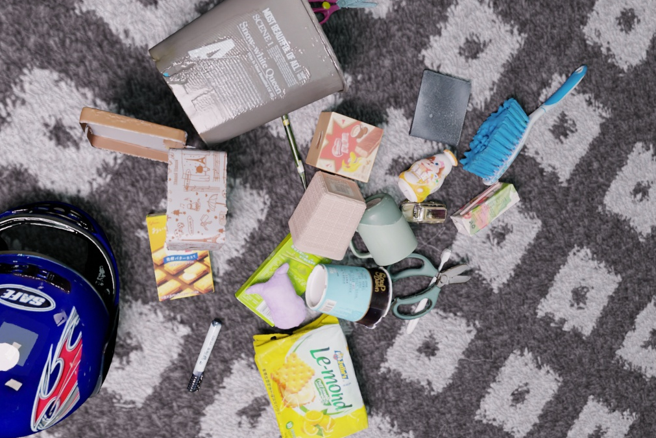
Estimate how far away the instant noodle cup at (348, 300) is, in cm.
101.8
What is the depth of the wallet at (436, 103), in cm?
106.9
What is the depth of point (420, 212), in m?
1.069
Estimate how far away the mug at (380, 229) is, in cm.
104.4
